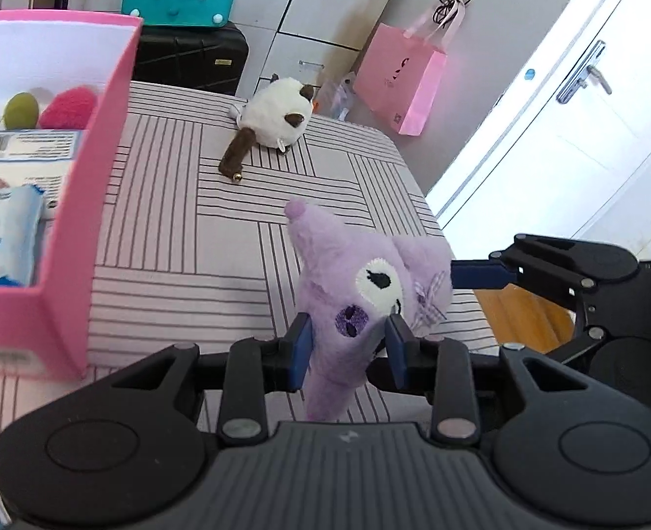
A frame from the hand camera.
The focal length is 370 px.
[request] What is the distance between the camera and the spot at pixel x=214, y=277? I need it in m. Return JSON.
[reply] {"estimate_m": 0.266}
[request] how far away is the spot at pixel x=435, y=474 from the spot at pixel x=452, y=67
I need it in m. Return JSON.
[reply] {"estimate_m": 1.025}
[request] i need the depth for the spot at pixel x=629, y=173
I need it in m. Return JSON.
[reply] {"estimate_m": 1.093}
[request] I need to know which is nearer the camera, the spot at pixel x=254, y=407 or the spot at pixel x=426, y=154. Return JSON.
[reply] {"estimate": "spot at pixel x=254, y=407"}
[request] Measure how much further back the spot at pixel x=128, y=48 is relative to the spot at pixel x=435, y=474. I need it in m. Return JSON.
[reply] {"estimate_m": 0.165}
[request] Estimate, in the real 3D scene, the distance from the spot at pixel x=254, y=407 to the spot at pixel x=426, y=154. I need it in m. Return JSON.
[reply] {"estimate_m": 0.996}
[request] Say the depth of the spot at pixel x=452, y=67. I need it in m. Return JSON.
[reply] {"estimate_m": 0.843}
